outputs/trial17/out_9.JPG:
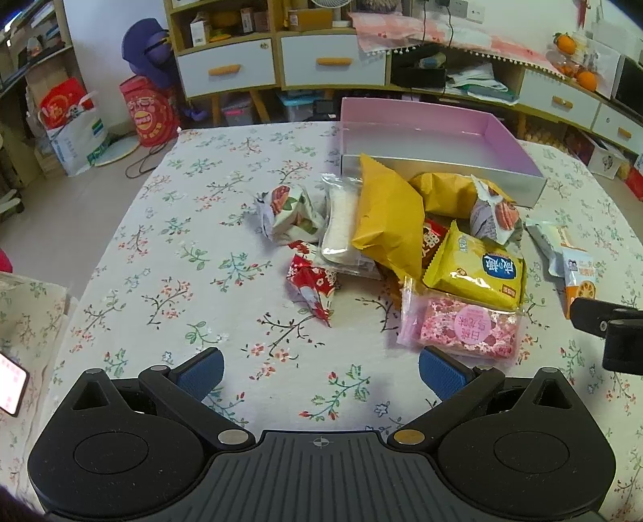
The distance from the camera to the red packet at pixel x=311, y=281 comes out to 21.5 centimeters.
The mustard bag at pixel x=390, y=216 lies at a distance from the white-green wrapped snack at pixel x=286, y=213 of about 8.6 centimeters.
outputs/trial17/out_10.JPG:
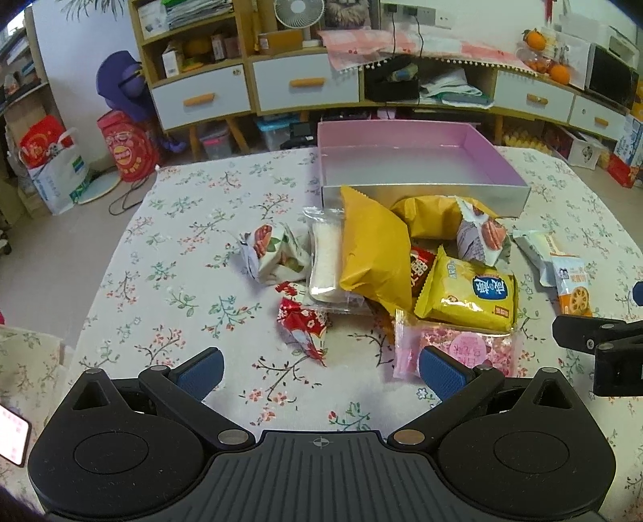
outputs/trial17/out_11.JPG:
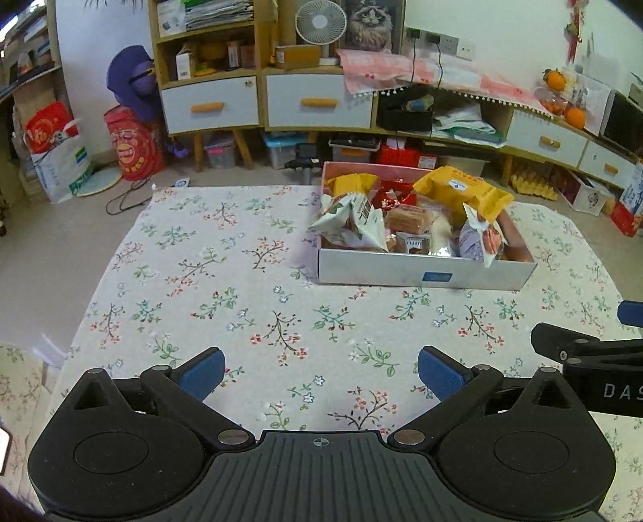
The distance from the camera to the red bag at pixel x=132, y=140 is 99.1 centimeters.
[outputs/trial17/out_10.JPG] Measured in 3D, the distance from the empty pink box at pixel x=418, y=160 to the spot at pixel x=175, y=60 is 98.2 centimeters.
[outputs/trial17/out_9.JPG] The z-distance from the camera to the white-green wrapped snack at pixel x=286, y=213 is 24.2 centimeters.
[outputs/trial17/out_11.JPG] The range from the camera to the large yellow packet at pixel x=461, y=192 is 30.8 centimeters.
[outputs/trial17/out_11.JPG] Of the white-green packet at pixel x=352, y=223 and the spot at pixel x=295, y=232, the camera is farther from the spot at pixel x=295, y=232.
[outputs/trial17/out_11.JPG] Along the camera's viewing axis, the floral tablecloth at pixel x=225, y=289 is 31.2 centimeters out.
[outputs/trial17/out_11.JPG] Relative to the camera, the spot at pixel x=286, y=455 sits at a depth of 5.5 centimeters.
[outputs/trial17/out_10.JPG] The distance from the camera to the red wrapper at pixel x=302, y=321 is 21.4 centimeters.
